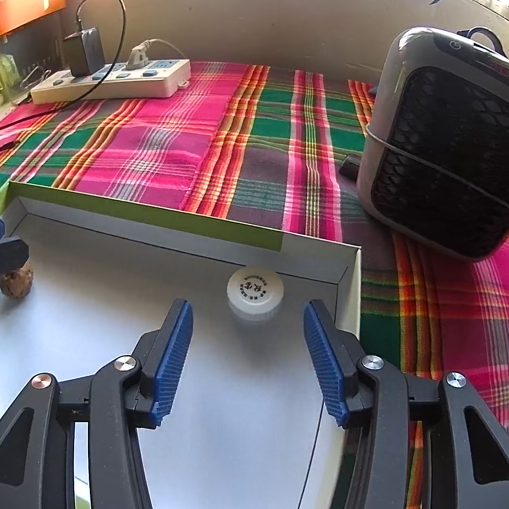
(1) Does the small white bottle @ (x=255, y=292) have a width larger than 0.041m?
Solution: no
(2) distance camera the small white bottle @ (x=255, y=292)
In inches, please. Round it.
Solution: Around 5in.
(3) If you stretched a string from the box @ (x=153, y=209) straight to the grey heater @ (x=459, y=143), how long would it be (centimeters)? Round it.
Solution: Somewhere around 17cm.
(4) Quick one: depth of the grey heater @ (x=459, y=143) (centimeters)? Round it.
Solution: 12cm or so.
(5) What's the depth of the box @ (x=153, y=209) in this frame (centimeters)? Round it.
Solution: About 15cm from the camera.
